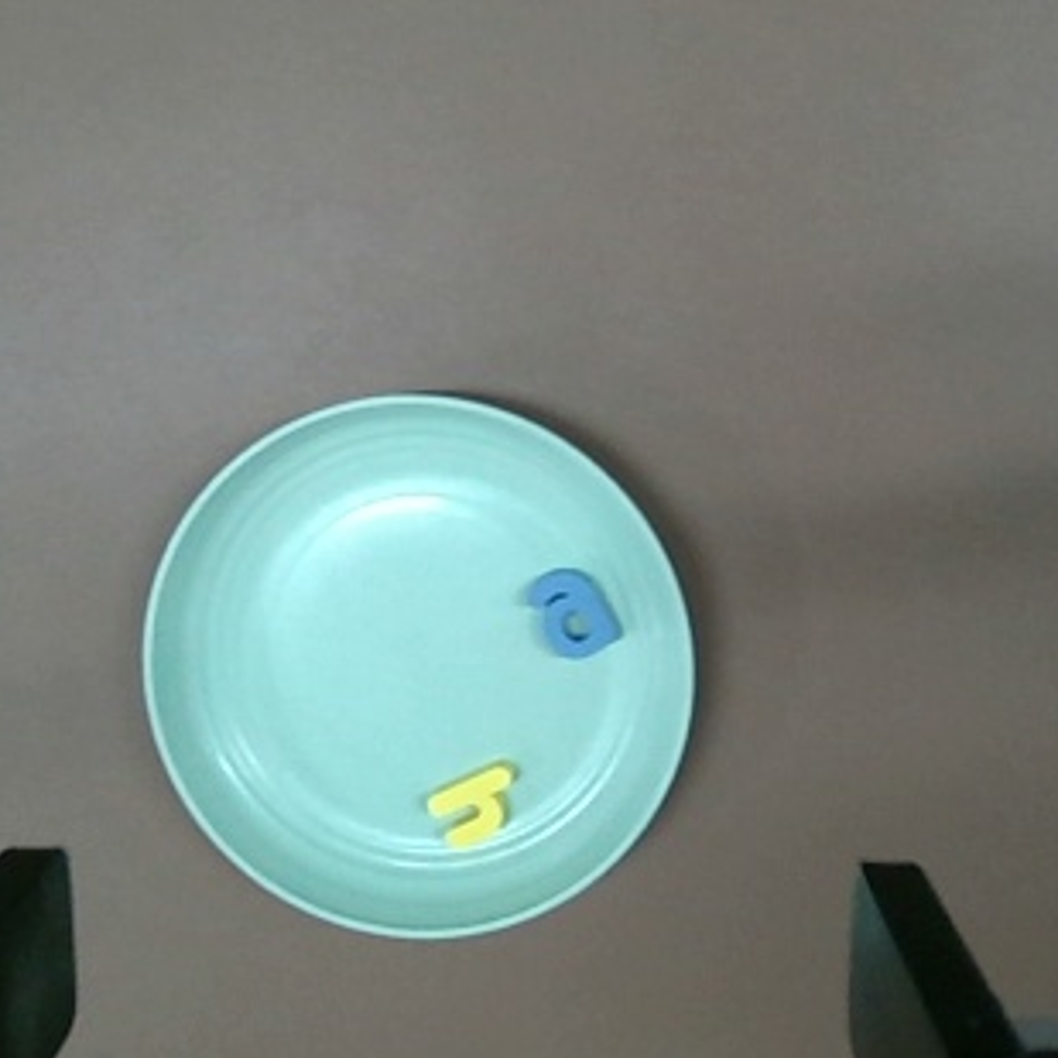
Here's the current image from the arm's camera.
[request] Find the true width of the green plate near (303, 686).
(1) 7.9 in (2) 4.8 in
[reply] 1
[request] Need depth of the green plate near (303, 686) from the camera.
(1) 44.5 in (2) 29.7 in (3) 66.6 in (4) 19.8 in
[reply] 4
